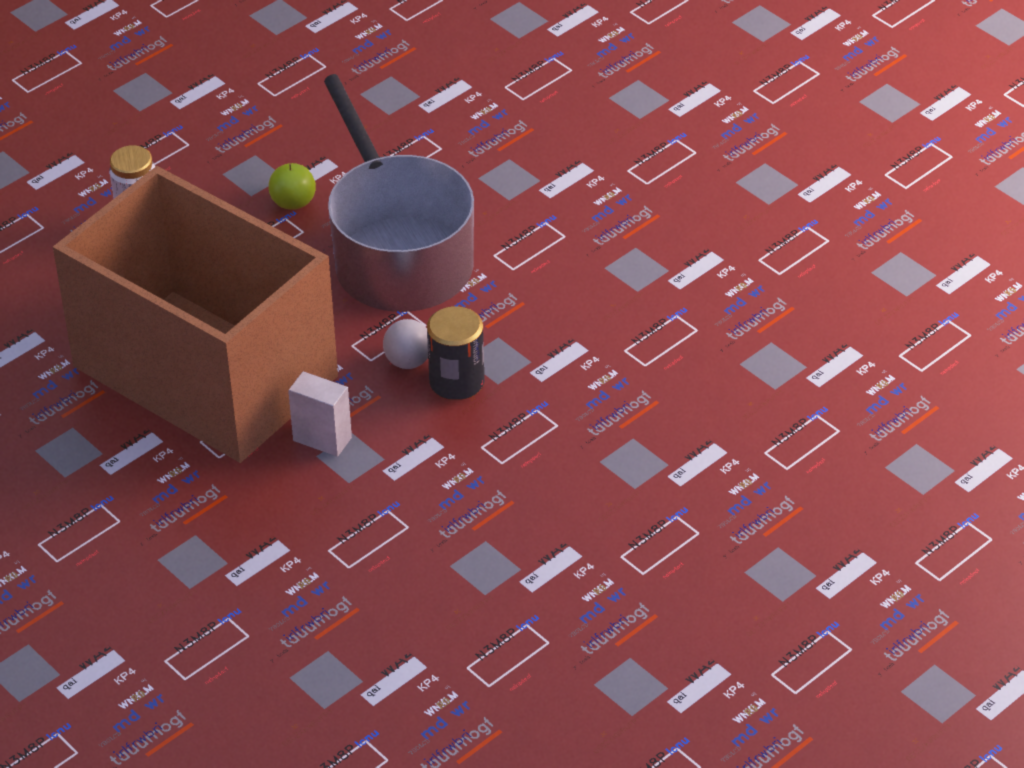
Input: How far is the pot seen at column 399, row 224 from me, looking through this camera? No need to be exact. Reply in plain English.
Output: 406 cm or so.
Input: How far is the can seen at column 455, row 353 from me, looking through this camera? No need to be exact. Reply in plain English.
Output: 375 cm or so.
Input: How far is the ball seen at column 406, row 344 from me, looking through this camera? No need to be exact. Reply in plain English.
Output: 382 cm or so.
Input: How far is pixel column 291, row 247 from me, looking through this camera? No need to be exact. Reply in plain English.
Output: 372 cm or so.
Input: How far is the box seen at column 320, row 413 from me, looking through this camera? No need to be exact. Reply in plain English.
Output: 371 cm or so.
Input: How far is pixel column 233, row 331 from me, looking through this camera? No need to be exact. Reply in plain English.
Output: 360 cm or so.
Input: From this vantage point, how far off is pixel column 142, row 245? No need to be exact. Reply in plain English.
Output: I'd estimate 386 cm.
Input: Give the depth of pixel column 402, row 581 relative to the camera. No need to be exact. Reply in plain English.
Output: Close to 360 cm.
